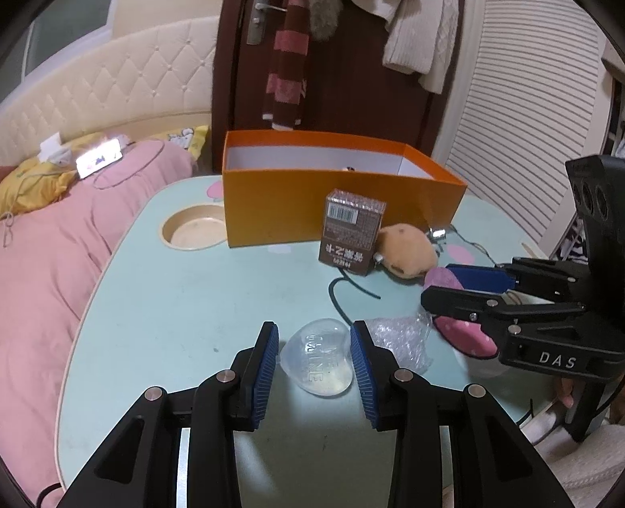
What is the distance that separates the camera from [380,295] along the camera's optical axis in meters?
0.176

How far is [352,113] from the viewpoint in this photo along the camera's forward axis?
718 mm

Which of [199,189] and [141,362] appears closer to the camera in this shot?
[141,362]

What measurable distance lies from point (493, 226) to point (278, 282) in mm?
354

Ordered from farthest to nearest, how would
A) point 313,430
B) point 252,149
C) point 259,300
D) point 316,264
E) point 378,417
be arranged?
point 252,149
point 316,264
point 259,300
point 313,430
point 378,417

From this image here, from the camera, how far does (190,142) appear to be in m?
0.616

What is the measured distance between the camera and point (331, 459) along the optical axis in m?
0.088

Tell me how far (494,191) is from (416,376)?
0.773m

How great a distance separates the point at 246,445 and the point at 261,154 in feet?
0.887

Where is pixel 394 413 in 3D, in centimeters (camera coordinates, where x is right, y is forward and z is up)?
(2.5, 6.2, -4.8)

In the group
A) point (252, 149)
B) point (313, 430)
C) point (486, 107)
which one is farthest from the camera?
point (486, 107)

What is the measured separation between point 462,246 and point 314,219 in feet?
0.597

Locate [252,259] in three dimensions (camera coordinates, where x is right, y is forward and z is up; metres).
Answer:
(-0.047, 0.190, -0.004)

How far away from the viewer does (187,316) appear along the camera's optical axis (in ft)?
0.464

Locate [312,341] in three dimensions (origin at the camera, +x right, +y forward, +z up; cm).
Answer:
(0.0, 13.2, -4.8)

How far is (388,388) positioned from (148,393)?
8.1 centimetres

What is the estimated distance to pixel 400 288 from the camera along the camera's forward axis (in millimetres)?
185

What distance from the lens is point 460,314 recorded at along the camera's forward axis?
0.121 metres

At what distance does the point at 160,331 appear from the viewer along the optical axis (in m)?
0.129

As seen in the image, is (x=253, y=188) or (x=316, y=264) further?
(x=316, y=264)

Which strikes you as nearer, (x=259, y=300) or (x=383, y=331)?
(x=383, y=331)

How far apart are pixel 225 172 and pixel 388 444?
0.614 feet

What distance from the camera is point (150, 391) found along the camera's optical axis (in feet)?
0.199
